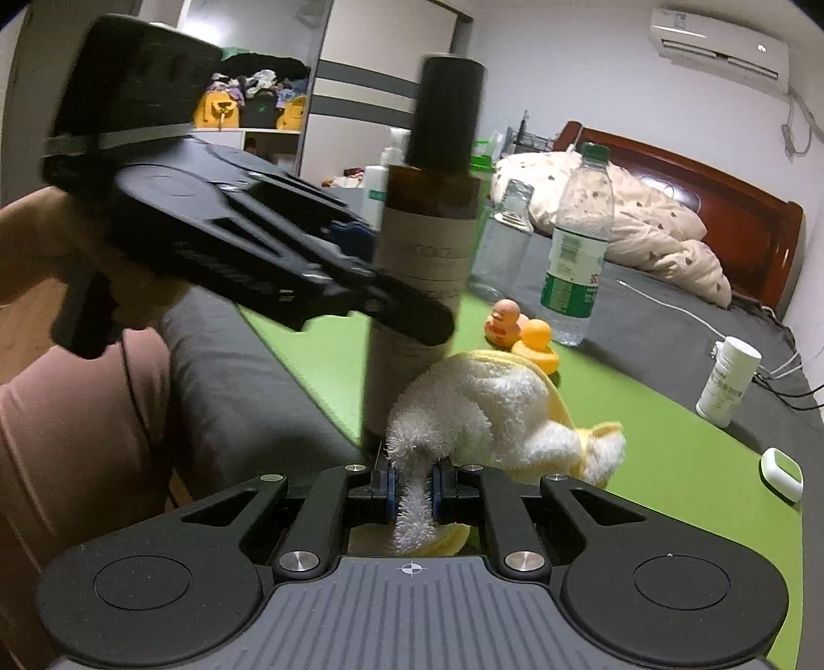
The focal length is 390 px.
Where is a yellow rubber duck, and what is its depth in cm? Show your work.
Position in the image: (536, 333)
Edge pixels: (520, 332), (558, 355)
Size in pixels = √((558 - 520)² + (355 - 332)²) = 44 px
True size ≈ 4.0 cm
Depth = focal length × true size / size in pixels = 390 × 4.0 / 44 = 35.5 cm
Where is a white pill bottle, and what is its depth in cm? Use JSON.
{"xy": [736, 359], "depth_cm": 27.3}
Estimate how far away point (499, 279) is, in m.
0.483
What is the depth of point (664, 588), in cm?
4.0
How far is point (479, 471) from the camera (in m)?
0.099
